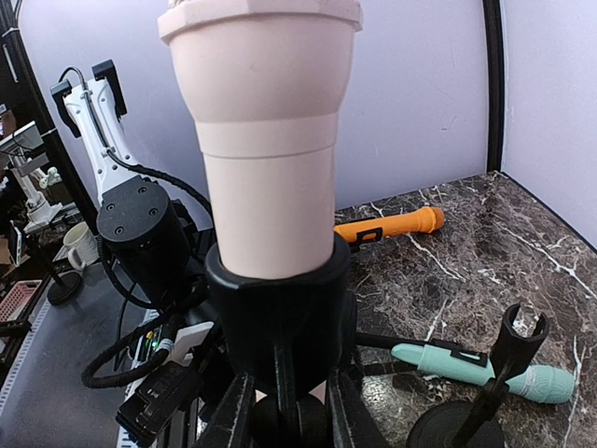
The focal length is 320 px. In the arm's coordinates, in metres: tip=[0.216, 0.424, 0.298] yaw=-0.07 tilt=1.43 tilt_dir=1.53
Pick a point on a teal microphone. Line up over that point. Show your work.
Teal microphone: at (544, 383)
Going straight down, the gripper lands at: (291, 386)
Error right in the picture ≈ 0.239 m
Error up in the picture ≈ 0.057 m
Picture right, in the arm's axes = (cos(yaw), sin(yaw)) = (cos(-0.07), sin(-0.07)) = (0.998, -0.070)
Picture up, in the arm's axes = (-sin(yaw), cos(yaw)) = (0.070, 0.998)
Move = error right × picture right + error up × picture up = 0.239 × (0.998, -0.070) + 0.057 × (0.070, 0.998) = (0.243, 0.040) m
Goal = tip + move = (0.216, 0.424) + (0.243, 0.040) = (0.459, 0.464) m
Length of the move = √(0.243² + 0.040²) = 0.246 m
Already lined up (within 0.02 m)? 0.246 ≥ 0.02, so no
